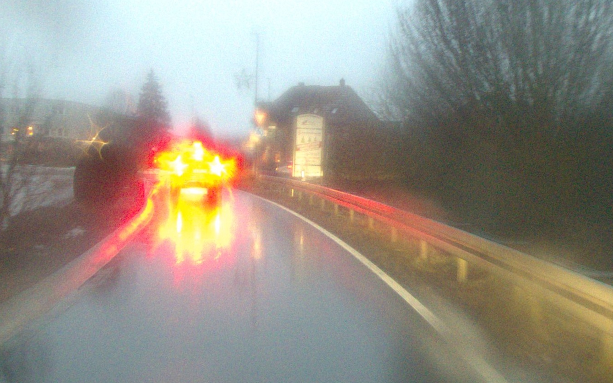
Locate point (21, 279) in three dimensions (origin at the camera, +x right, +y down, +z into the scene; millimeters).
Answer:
(-3107, 908, 8386)

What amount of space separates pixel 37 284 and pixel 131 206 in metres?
12.1

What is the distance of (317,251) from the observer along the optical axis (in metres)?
27.9

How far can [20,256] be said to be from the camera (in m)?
9.92

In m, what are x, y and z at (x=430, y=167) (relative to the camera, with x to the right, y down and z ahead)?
(3.50, -0.65, 20.65)

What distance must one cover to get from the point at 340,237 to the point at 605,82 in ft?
18.1

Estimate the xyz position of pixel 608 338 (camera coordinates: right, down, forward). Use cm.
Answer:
(251, 117, 605)

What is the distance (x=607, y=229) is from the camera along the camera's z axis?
65.0 ft

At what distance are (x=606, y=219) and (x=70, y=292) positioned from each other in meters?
16.8

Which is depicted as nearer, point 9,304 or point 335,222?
point 9,304

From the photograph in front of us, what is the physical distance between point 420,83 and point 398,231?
9.73 ft

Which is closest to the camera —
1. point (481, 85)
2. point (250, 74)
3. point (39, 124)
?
point (39, 124)

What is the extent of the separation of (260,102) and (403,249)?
100ft

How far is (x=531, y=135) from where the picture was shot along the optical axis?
45.6 ft

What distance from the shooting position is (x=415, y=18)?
52.3 ft

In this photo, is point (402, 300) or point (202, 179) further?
point (202, 179)

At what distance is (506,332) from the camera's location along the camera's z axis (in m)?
6.65

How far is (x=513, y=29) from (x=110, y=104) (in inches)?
638

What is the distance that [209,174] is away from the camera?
1121 inches

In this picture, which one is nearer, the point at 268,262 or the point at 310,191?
the point at 310,191

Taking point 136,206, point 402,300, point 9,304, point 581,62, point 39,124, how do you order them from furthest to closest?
1. point 136,206
2. point 581,62
3. point 39,124
4. point 402,300
5. point 9,304

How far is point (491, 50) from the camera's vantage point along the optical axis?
15.1 m

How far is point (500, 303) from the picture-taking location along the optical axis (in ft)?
25.6
